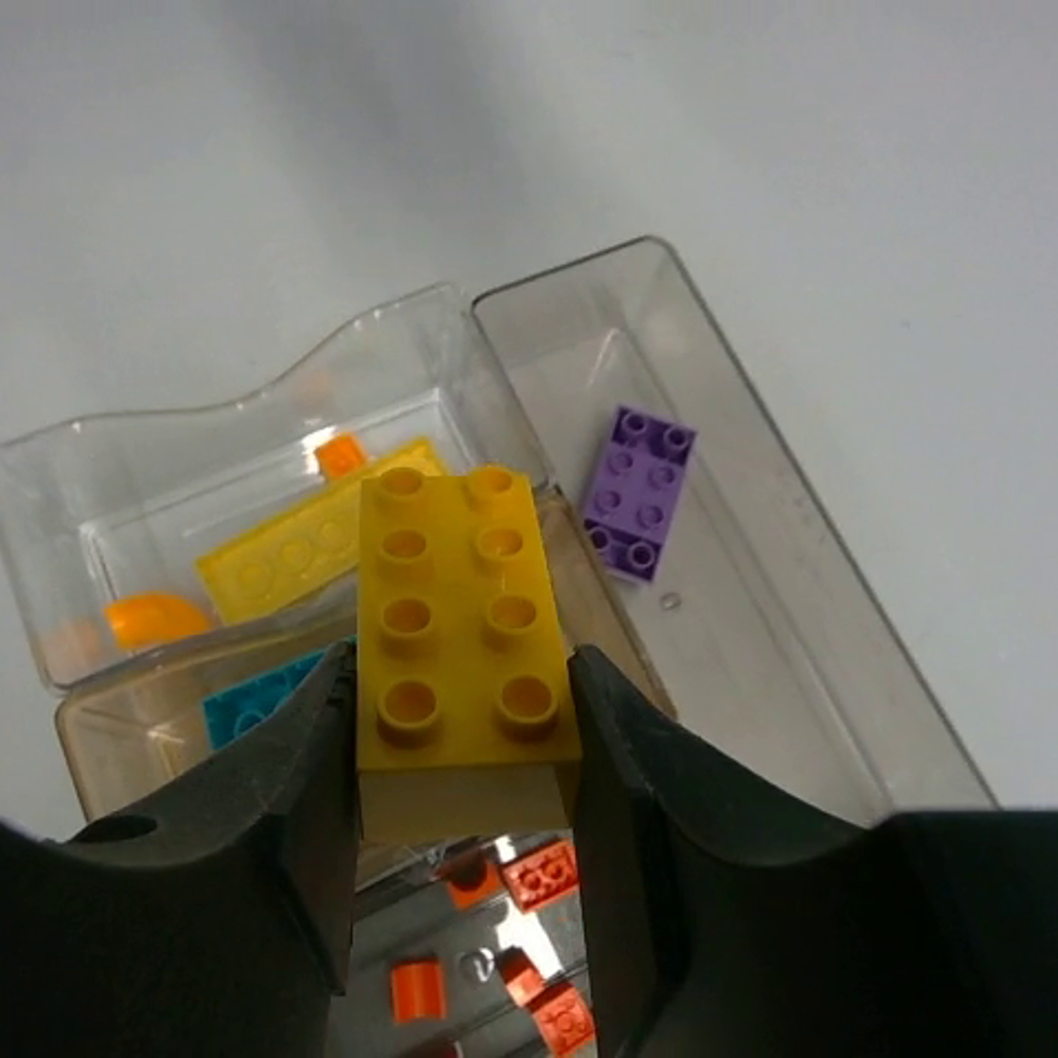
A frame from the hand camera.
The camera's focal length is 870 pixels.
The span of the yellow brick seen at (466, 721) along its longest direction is six centimetres.
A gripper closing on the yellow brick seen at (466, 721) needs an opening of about three centimetres.
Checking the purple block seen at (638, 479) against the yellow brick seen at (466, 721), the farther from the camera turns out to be the purple block.
